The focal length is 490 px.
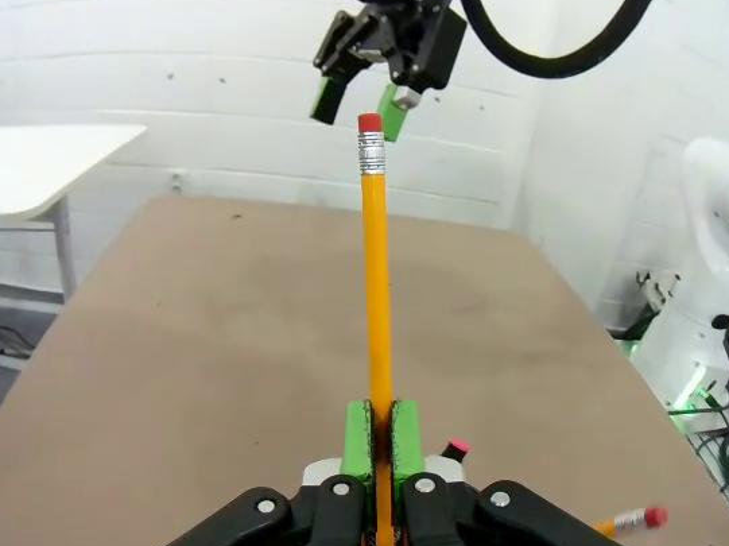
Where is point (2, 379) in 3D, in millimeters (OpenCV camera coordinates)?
(-1303, 363, 1379)

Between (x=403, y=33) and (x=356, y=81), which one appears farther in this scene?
(x=356, y=81)

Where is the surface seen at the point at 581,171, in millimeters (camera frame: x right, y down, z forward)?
(779, -371, 1618)

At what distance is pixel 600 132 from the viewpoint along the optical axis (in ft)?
5.103

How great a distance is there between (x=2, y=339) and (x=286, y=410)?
177.2cm

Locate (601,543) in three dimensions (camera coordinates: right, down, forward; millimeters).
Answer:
(47, 53, 78)

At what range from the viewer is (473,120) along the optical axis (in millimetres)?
1565

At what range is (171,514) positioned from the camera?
25.4 cm

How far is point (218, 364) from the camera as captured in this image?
1.266 ft

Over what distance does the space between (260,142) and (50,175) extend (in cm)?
90.0

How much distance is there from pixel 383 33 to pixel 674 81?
1741 millimetres

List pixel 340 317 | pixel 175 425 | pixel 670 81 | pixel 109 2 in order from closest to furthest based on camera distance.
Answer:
pixel 175 425 → pixel 340 317 → pixel 109 2 → pixel 670 81

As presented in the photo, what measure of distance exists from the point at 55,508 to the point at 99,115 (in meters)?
1.568

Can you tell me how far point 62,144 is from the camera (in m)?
0.882

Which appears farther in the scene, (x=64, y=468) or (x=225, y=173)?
(x=225, y=173)

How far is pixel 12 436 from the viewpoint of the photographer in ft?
0.886

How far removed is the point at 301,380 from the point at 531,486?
197mm

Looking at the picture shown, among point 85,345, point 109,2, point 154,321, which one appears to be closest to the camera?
point 85,345

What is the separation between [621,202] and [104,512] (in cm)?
190.1

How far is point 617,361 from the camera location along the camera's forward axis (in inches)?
18.83

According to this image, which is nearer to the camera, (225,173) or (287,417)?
(287,417)

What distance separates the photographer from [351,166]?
1.618 metres

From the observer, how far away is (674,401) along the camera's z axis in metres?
0.602
